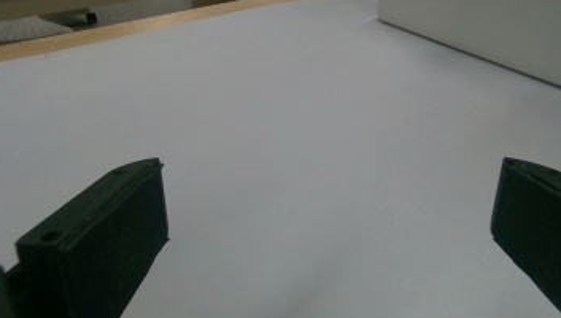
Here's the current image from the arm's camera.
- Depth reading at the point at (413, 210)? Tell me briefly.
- From where the picture was taken, the point at (413, 210) is about 208 mm away.
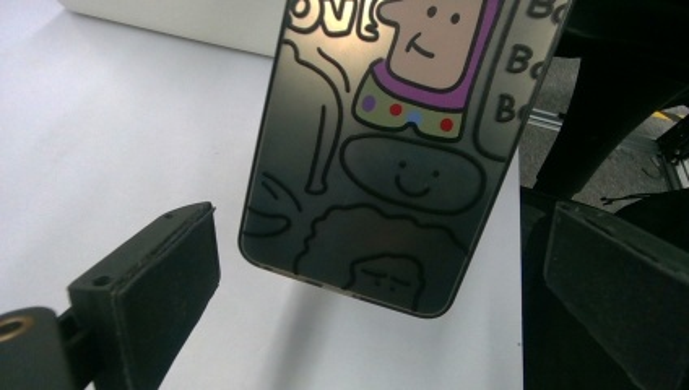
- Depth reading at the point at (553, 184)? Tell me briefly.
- From where the picture was taken, the point at (553, 184) is about 479 mm away.
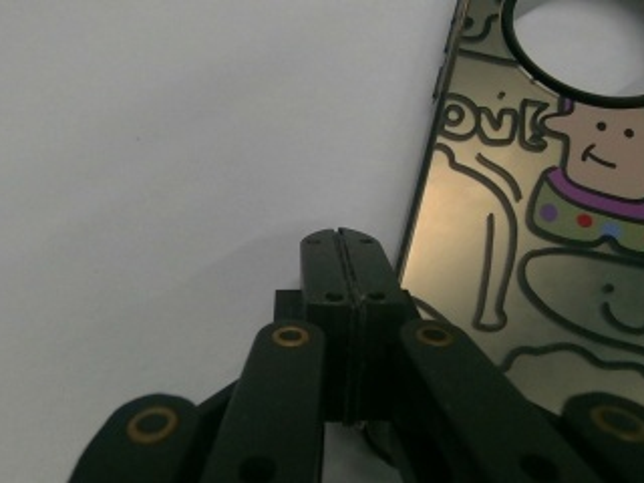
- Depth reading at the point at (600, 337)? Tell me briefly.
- From where the picture was taken, the point at (600, 337) is about 103 mm away.
